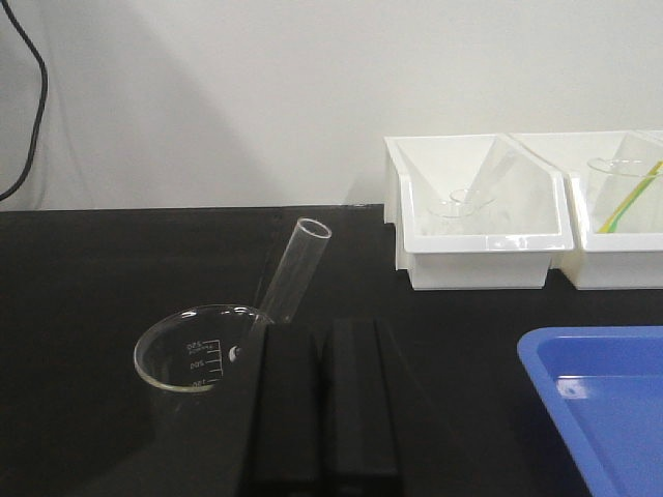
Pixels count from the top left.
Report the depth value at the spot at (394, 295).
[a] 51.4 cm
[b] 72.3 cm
[a] 51.4 cm
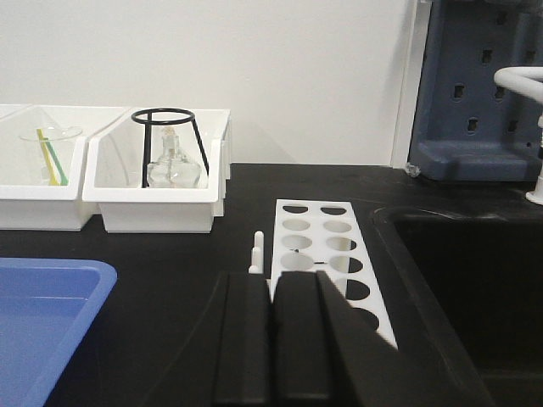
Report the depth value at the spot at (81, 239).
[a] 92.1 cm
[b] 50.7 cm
[b] 50.7 cm
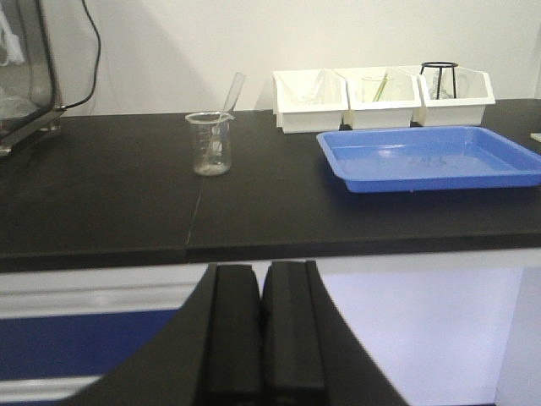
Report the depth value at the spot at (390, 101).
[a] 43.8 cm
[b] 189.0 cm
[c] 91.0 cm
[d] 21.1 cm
[c] 91.0 cm
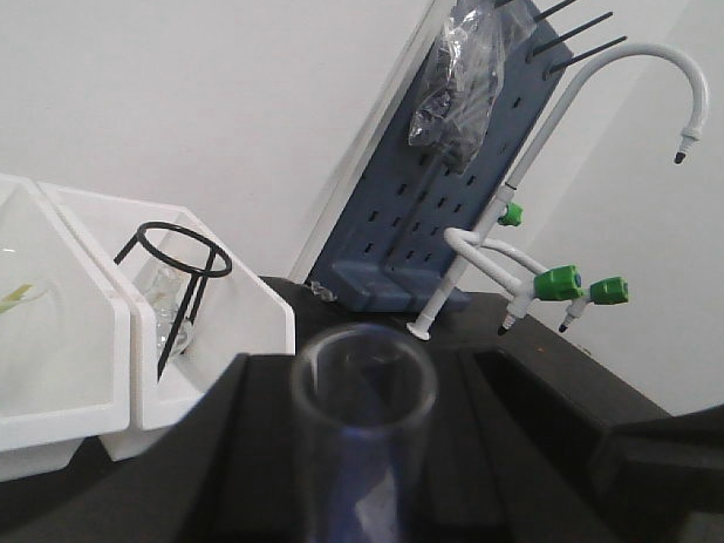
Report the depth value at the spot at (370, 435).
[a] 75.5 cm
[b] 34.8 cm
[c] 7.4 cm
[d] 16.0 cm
[c] 7.4 cm
